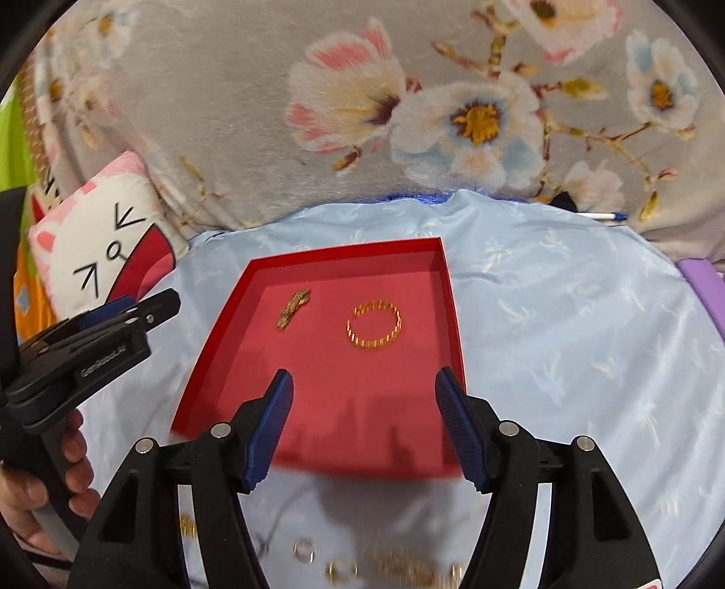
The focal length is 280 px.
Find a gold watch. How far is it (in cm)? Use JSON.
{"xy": [293, 307], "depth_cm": 32.5}
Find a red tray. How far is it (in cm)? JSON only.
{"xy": [213, 345], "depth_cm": 26.3}
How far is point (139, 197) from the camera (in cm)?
40.9
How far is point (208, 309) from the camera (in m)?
0.359
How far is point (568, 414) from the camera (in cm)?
18.2
